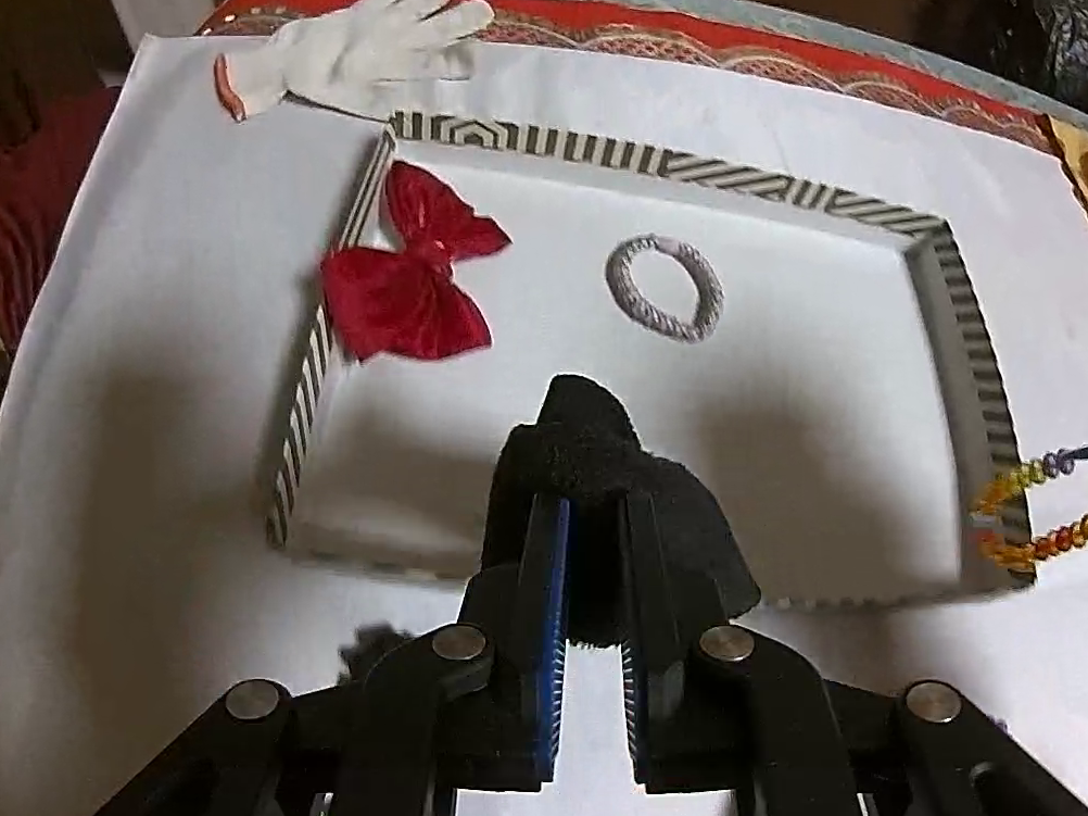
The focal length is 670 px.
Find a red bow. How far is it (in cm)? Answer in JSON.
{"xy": [392, 301], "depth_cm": 27.2}
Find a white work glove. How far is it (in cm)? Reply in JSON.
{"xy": [338, 61], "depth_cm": 37.8}
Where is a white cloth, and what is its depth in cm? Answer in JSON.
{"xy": [127, 590], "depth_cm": 21.0}
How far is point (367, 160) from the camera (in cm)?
35.0
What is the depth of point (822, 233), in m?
0.383
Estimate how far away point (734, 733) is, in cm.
6.7
